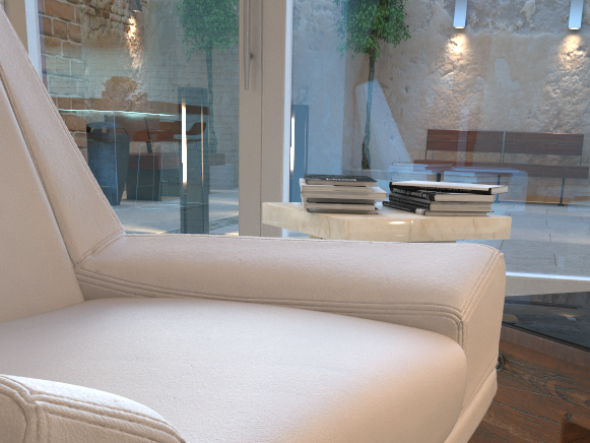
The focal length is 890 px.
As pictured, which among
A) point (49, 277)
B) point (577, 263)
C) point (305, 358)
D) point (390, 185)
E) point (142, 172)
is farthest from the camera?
point (142, 172)

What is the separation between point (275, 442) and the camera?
0.81 meters

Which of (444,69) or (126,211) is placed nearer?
(444,69)

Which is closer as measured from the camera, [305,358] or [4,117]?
[305,358]

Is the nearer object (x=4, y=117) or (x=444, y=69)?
(x=4, y=117)

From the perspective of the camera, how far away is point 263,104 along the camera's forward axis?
3.43 meters

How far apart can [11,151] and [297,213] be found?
3.47 feet

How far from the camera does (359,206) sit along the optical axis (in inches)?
89.6

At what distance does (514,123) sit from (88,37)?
1.63m

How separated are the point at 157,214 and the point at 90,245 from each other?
7.07 ft

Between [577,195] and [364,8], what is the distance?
99 centimetres

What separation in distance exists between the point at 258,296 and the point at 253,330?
0.74 ft

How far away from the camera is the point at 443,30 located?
331cm

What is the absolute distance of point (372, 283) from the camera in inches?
52.6

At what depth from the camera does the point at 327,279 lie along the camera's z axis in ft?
4.51

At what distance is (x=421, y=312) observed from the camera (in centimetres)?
126

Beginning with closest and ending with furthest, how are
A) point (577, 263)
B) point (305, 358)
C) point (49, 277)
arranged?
point (305, 358) < point (49, 277) < point (577, 263)

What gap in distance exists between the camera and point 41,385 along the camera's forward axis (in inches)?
23.7

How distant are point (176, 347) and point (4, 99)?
58 centimetres

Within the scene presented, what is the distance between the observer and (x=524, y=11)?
3.24 meters

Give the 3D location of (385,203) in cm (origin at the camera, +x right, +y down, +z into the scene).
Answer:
(26, -5, 260)

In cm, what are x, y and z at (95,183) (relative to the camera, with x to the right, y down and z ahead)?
(-33, -6, 155)

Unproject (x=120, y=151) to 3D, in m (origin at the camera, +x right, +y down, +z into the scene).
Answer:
(-0.68, -0.26, 3.66)
